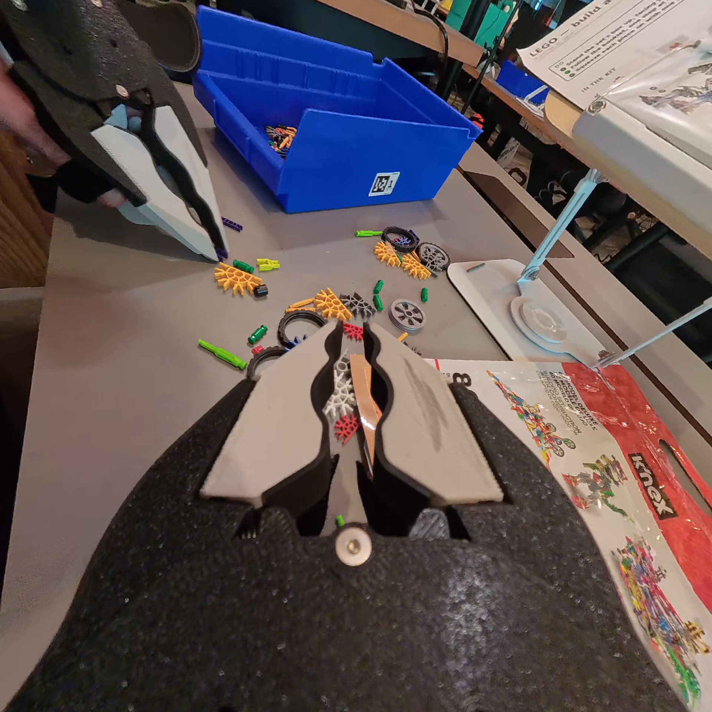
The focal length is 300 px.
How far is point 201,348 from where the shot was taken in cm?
21.2

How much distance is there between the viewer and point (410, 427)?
79mm

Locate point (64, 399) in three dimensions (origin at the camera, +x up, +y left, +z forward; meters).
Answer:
(-0.025, 0.165, 0.169)

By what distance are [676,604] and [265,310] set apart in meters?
0.368

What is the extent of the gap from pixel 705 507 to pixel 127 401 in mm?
490

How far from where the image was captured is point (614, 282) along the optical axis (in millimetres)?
521

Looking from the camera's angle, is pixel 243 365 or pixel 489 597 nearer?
pixel 489 597

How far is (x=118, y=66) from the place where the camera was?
18.1 centimetres

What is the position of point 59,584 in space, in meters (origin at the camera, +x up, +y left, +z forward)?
(-0.099, 0.129, 0.130)

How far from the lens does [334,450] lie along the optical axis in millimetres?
201

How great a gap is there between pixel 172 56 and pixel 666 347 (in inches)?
28.27

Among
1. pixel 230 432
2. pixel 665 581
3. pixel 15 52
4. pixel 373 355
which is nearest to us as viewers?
pixel 230 432

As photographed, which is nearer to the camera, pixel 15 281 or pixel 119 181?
pixel 119 181

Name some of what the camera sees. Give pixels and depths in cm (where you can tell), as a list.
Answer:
- blue bin (346, 170): 32.6 cm
- red connector (346, 427): 20.9 cm
- white snowflake connector (341, 388)
- printed plastic bag (602, 442): 27.1 cm

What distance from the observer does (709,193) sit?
19.5 cm

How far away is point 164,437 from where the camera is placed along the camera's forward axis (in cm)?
17.4

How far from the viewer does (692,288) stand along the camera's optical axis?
3.374 ft

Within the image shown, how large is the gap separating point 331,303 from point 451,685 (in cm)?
25.0
